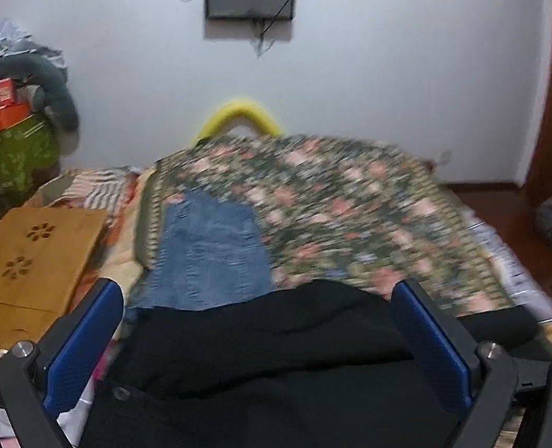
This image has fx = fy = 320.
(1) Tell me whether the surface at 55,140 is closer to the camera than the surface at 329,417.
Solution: No.
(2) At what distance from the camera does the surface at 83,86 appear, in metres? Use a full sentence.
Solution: The camera's distance to the surface at 83,86 comes out to 1.31 m.
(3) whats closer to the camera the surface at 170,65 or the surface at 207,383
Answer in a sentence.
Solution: In the depth comparison of the surface at 170,65 and the surface at 207,383, the closer one is the surface at 207,383.
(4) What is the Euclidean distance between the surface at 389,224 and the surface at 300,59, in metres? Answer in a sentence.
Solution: Going straight from the surface at 389,224 to the surface at 300,59 covers 1.13 m.
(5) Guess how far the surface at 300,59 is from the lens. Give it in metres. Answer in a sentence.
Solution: The surface at 300,59 lies at roughly 1.42 m from the camera.
